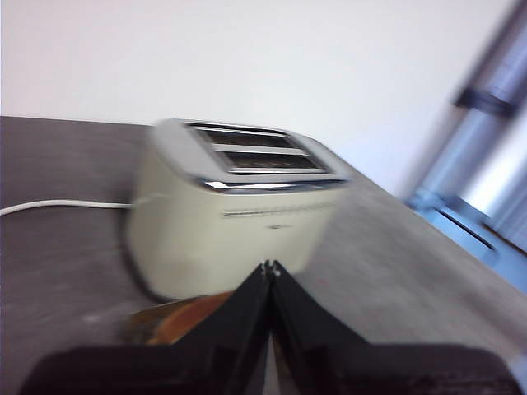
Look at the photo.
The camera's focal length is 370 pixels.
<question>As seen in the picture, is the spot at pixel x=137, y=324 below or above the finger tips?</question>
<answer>Below.</answer>
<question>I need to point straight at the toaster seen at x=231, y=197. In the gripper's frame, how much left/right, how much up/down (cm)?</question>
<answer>Left by 3.7 cm; down by 5.4 cm.</answer>
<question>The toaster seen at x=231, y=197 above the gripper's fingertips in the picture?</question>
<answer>Yes.</answer>
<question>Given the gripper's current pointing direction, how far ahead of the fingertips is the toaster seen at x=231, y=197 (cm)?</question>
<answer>22.4 cm.</answer>
